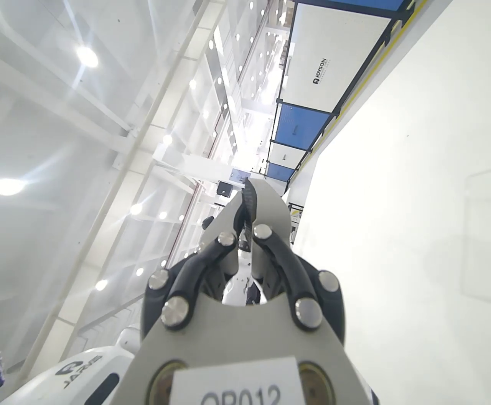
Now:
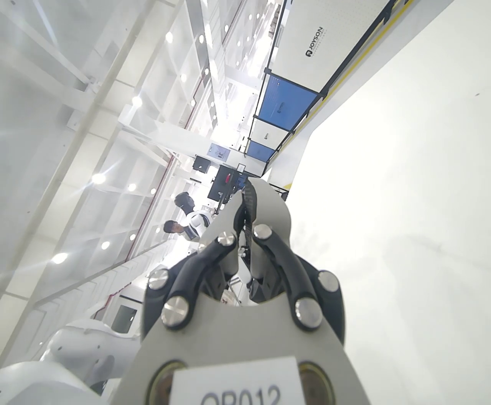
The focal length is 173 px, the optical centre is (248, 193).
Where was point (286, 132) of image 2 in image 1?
[303, 152]
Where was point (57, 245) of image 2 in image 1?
[100, 272]
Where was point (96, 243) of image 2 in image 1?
[131, 270]
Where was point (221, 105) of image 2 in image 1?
[239, 133]
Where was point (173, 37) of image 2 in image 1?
[196, 83]
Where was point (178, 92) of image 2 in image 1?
[202, 127]
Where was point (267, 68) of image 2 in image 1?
[279, 98]
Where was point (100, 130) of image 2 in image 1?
[138, 167]
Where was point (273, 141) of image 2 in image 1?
[291, 161]
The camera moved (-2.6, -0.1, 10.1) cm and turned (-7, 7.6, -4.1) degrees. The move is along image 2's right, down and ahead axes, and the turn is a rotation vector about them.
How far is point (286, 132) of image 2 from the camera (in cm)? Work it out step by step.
Match in image 1: (303, 152)
Lens distortion: small
Corrected for the turn = (303, 152) rotated by (7, -7.6, 4.1) degrees = (284, 134)
Disparity in x = 284 - 286 = -2 px, too small to triangulate
Depth ~ 435.2 cm
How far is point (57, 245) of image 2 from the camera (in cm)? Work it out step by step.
Match in image 1: (100, 272)
Lens distortion: too large to triangulate
Depth ~ 484.6 cm
